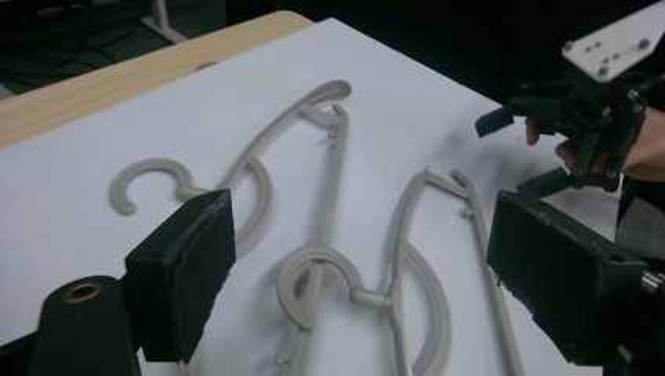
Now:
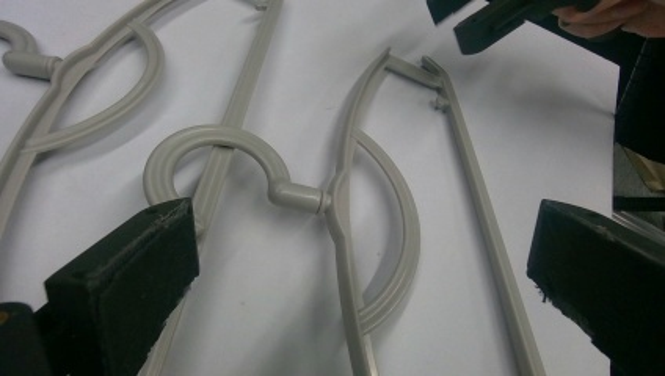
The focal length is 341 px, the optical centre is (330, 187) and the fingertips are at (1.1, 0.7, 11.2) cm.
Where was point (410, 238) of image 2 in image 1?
[444, 328]
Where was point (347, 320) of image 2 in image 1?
out of view
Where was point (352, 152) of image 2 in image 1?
[402, 261]
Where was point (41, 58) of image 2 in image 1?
[198, 191]
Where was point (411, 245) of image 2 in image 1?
[445, 333]
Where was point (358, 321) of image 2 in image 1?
out of view
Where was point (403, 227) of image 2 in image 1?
[439, 318]
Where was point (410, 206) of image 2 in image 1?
[443, 300]
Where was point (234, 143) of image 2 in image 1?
[326, 259]
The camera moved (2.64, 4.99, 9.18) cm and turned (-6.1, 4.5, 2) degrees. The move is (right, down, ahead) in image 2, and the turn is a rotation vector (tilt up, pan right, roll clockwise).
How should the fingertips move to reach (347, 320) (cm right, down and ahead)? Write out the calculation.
Match in image 1: out of view, so can't triangulate
Depth ≈ 14.2 cm
Right of the camera = (x - centre x) × depth / focal length = (347 - 330) × 14.2 / 341 = 0.7 cm
Down from the camera = (y - centre y) × depth / focal length = (320 - 187) × 14.2 / 341 = 5.5 cm
From the fingertips = (right, down, depth) - fingertips = (0.7, 5.5, 14.2) - (1.1, 0.7, 11.2) = (-0.4, 4.8, 3.0) cm
Is that point where the fingertips would close? no
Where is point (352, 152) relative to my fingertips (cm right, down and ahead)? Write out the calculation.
Match in image 1: (402, 261)
Lens distortion: small
Without the rotation = (402, 261) rotated by (6.1, -4.5, -2) degrees = (375, 221)
Parallax in y = 221 - 152 = 69 px
Pixels from centre = 221 - 187 = 34 px
Depth = (focal length × move down - pixels from centre × move ahead) / parallax = (341 × 4.99 - 34 × 9.18) / 69 = (1701.59 - 312.12) / 69 = 1389.47 / 69 = 20.1 cm
Right of the camera = (x - centre x) × depth / focal length = (352 - 330) × 20.1 / 341 = 1.3 cm
Down from the camera = (y - centre y) × depth / focal length = (152 - 187) × 20.1 / 341 = -2.1 cm
From the fingertips = (right, down, depth) - fingertips = (1.3, -2.1, 20.1) - (1.1, 0.7, 11.2) = (0.2, -2.8, 8.9) cm
Is that point where the fingertips would close? no
